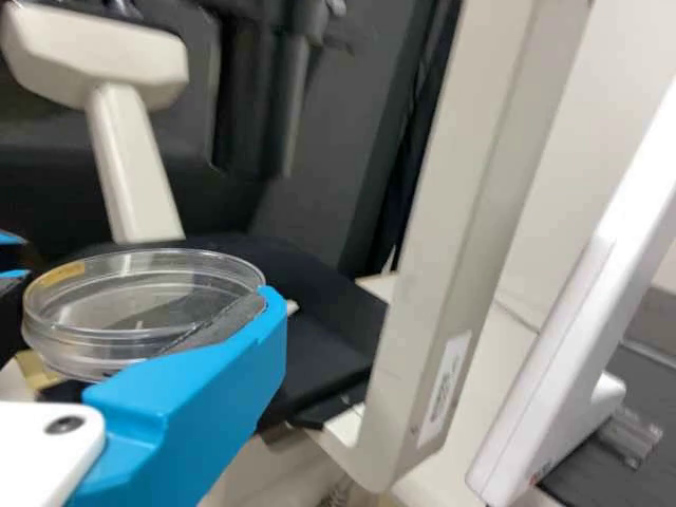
I want the one farther from the camera, the surface at (429, 262) or the surface at (502, 94). the surface at (429, 262)
distance from the surface at (450, 241) to the surface at (512, 95)? 4.8 cm
What's the distance from my viewpoint to the surface at (450, 241)? 15.9 cm
Looking at this photo, what's the depth of the surface at (563, 336)? 18.9 cm
Range to the surface at (603, 485)? 22.5 cm
How far does the surface at (563, 336) sit from the surface at (603, 485)? 9.1 cm
Would the surface at (515, 431) be farther from the viewpoint than the surface at (512, 95)? Write 1 for yes and 0 for no. 1
